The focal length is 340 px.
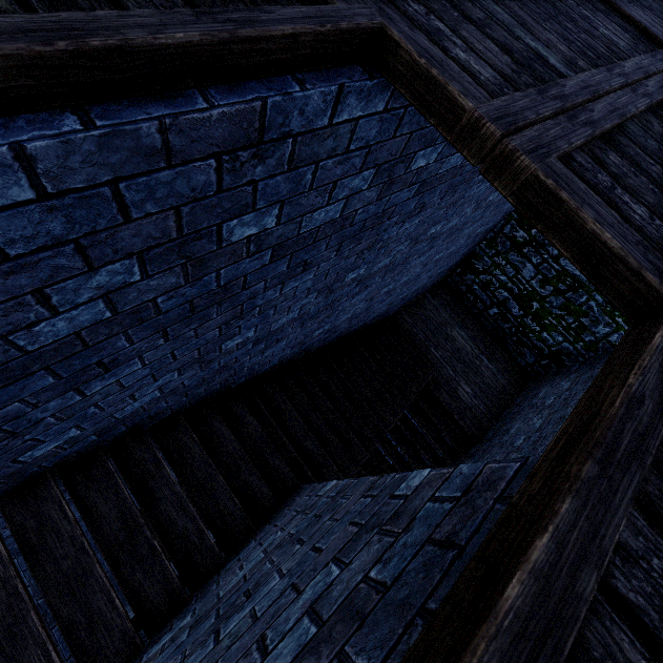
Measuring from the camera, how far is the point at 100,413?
244 cm

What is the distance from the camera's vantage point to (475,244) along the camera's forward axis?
8.77m

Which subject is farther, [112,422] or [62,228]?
[112,422]

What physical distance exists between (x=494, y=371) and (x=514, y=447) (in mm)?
3048

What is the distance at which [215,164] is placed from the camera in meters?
1.29

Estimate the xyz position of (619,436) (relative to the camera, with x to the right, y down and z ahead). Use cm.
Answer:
(67, 24, 78)

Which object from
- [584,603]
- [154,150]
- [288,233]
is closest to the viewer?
[584,603]

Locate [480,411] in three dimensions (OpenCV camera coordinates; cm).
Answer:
(402, 214, 908)

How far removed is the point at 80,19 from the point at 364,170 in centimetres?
147

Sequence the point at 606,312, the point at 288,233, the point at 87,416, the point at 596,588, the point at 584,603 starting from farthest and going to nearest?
the point at 606,312 > the point at 87,416 > the point at 288,233 > the point at 596,588 > the point at 584,603

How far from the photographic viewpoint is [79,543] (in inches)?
99.0

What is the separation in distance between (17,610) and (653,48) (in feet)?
19.5

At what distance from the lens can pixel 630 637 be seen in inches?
24.7

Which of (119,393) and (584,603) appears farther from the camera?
(119,393)

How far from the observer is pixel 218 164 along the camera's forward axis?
4.25ft

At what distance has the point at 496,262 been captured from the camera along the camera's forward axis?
9134 mm

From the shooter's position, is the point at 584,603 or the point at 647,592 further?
the point at 647,592

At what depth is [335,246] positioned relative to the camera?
8.98 feet

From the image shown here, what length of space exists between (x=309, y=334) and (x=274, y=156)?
3434mm

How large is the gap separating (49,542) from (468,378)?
9.11 metres

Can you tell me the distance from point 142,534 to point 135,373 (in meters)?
1.51

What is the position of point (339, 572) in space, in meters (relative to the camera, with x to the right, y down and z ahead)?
(0.03, 0.93, 1.30)

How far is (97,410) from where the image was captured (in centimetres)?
237
